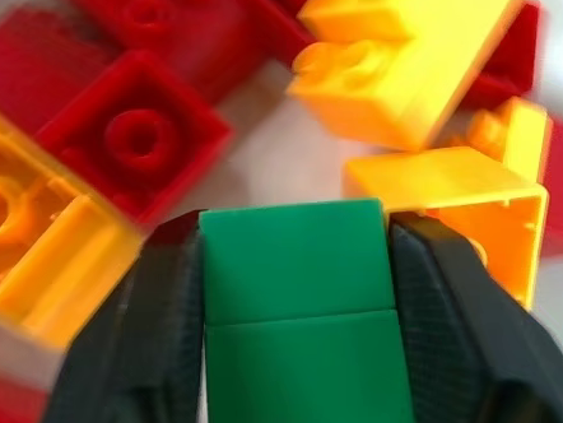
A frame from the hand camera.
Which is at less depth: the surface at x=409, y=101 or the surface at x=180, y=256?
the surface at x=180, y=256
Need depth of the surface at x=423, y=115 from the camera. Use centimetres.
10.2 cm
Could you check which is nearer to the camera, the surface at x=496, y=89 or the green block at x=303, y=347?
the green block at x=303, y=347
